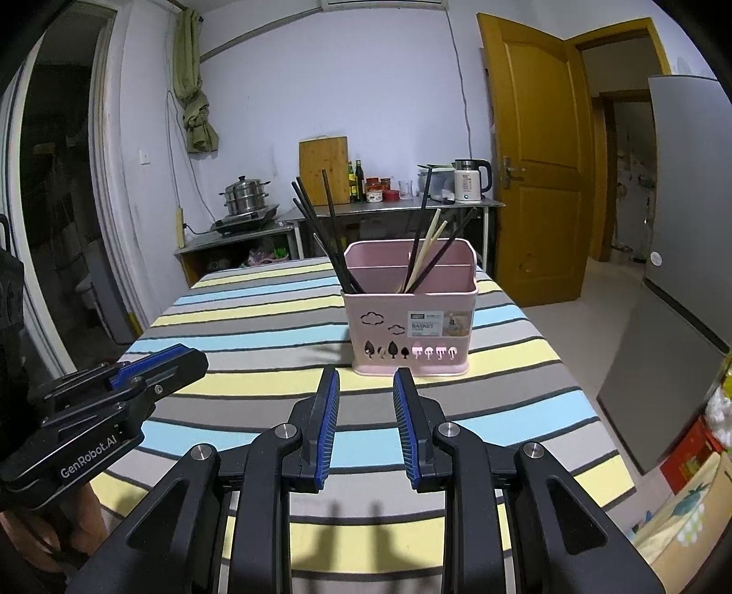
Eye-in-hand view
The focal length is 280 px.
does the spot at pixel (266, 279) sit further than 30 cm away from the lens
Return a boolean. -> true
From the spot at pixel (374, 376), how far is the spot at pixel (585, 292), in centimetres? A rough figure will do. Just the number. -> 230
Which one is more distant from the lens: the spot at pixel (583, 428) or the spot at pixel (374, 376)? -> spot at pixel (374, 376)
Estimate the camera's range to the spot at pixel (585, 292). I need it in centimetres. A rough figure will do. Just the number. -> 176
From the camera's point of view, is the spot at pixel (300, 318) or the spot at pixel (543, 290) farther away? -> spot at pixel (543, 290)
The spot at pixel (583, 338) to the spot at pixel (266, 279), how far, in centimetres? A rough figure will do. Just the number. -> 170
What's the length of the vector from the spot at pixel (583, 428) to the spot at pixel (543, 290), in centimetres? A rough figure will do. Just the number. -> 172
does the spot at pixel (583, 338) sit further than 200 cm away from the lens
Return a boolean. -> false
